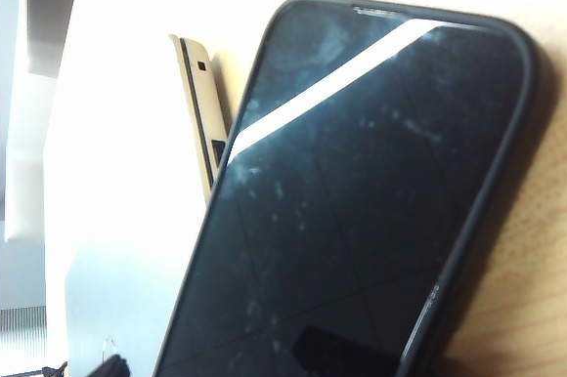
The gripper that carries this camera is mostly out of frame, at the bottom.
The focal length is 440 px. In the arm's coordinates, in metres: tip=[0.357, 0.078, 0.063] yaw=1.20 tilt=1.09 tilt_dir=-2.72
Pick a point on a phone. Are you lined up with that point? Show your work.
Phone: pixel (385, 112)
Going straight down, the gripper lands at: (303, 367)
Offset right in the image ≈ 0.022 m
Offset up in the image ≈ 0.055 m
Image right, in the arm's axes = (cos(yaw), sin(yaw)) = (cos(1.20), sin(1.20)) = (0.362, 0.932)
Image up, in the arm's axes = (-sin(yaw), cos(yaw)) = (-0.932, 0.362)
Move = offset right · image right + offset up · image up = 0.022 · (0.362, 0.932) + 0.055 · (-0.932, 0.362) = (-0.043, 0.040) m
Goal = tip + move = (0.357, 0.078) + (-0.043, 0.040) = (0.314, 0.118) m
Length of the move = √((-0.043)² + 0.040²) = 0.059 m
Lined up (within 0.02 m)? 0.059 ≥ 0.02, so no
